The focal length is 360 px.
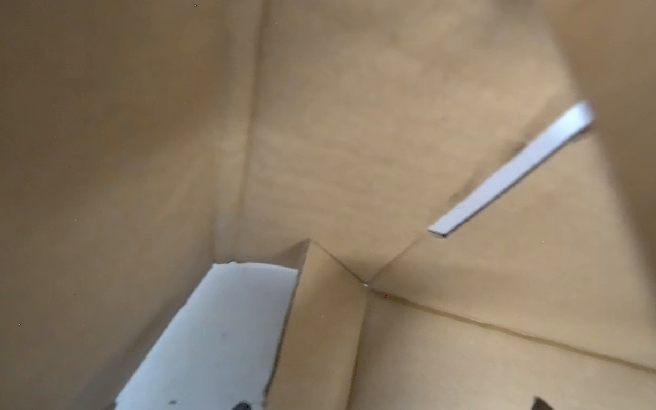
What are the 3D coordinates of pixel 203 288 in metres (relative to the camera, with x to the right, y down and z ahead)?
(-0.042, 0.027, 0.134)

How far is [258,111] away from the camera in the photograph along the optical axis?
0.255 ft

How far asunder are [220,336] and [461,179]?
0.314 feet

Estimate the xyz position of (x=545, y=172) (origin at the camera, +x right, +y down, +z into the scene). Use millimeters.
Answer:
(45, -6, 68)

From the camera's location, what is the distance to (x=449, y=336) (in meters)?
0.15

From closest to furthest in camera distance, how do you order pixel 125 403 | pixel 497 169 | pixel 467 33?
1. pixel 467 33
2. pixel 497 169
3. pixel 125 403

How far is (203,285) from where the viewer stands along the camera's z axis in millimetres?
134

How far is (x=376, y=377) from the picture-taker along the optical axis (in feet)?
0.44

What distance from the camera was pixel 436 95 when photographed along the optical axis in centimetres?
6.1

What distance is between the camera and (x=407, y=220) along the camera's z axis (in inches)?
3.81

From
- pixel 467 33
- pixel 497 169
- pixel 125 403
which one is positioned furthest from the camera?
pixel 125 403

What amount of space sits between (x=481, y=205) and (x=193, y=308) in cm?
10.0

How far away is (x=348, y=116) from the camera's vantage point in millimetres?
70

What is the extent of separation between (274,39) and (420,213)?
52mm

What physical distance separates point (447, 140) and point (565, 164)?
2.4 centimetres

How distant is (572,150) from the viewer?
6.0cm

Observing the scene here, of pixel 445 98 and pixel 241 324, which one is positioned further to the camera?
pixel 241 324

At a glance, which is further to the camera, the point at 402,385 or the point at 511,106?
the point at 402,385

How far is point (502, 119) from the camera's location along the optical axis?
6.0cm

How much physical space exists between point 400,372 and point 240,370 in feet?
0.19

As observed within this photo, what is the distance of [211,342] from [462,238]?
0.292 ft

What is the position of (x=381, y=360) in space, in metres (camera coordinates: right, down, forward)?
(0.021, 0.056, 0.137)

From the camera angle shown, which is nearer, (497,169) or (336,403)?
(497,169)
